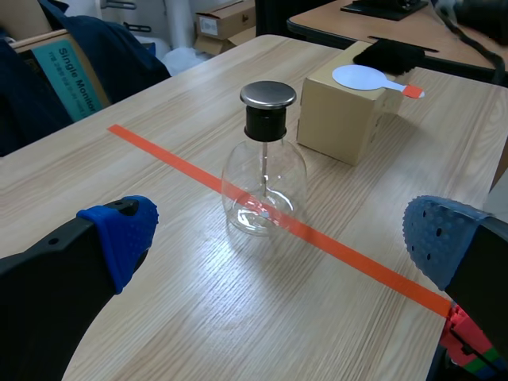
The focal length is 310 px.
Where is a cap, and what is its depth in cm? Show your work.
Location: (267, 98)
Endpoints: (268, 81), (268, 141)
Apparent span = 141 - 81 = 60 px
Actual span ≈ 5.3 cm
Distance = focal length × actual span / apparent span = 310 × 5.3 / 60 = 27.4 cm
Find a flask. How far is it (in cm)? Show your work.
Location: (265, 171)
Endpoints: (263, 81), (263, 235)
Apparent span = 235 - 81 = 154 px
Actual span ≈ 15.8 cm
Distance = focal length × actual span / apparent span = 310 × 15.8 / 154 = 31.8 cm
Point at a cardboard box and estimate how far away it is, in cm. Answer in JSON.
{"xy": [223, 21], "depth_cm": 214.0}
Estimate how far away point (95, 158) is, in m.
0.45
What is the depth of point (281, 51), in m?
0.72
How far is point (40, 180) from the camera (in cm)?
41.9
